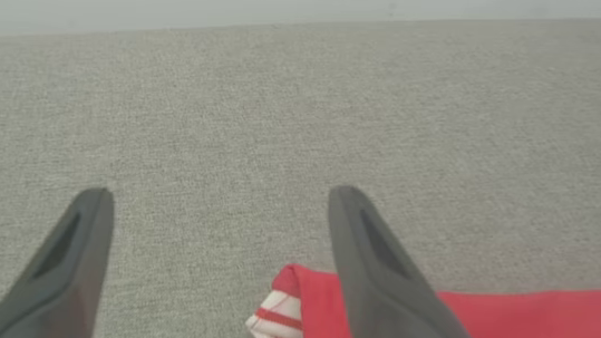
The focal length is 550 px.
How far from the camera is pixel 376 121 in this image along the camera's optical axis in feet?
1.090

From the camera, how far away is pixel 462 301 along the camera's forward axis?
22.9 centimetres

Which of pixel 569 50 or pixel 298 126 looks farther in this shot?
pixel 569 50

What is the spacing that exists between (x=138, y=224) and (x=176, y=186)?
3.0 centimetres

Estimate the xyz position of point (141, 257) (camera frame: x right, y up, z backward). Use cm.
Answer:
(-6.9, -3.8, -23.3)

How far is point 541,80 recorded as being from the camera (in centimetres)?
39.5

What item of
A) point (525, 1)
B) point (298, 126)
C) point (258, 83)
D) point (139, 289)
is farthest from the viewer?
point (525, 1)

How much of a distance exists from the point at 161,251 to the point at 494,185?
173 mm

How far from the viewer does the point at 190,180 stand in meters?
0.274

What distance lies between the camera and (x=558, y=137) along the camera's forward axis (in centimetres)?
33.5

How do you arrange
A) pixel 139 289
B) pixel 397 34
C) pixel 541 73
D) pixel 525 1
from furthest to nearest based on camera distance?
pixel 525 1 > pixel 397 34 > pixel 541 73 > pixel 139 289

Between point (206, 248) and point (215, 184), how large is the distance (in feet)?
0.137

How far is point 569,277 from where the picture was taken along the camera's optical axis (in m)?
0.253

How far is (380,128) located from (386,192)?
5.6 cm

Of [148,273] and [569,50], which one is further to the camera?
[569,50]

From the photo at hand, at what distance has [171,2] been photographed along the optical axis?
1.910 ft

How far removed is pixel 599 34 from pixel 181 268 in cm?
42.2

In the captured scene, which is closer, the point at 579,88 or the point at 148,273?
the point at 148,273

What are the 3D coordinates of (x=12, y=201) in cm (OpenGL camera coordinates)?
(-13.8, -1.5, -25.1)

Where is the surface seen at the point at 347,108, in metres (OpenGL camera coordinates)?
(0.028, 0.038, -0.340)

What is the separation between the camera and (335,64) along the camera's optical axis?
394mm

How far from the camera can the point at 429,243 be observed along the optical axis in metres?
0.258

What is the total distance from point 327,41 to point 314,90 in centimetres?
8.9
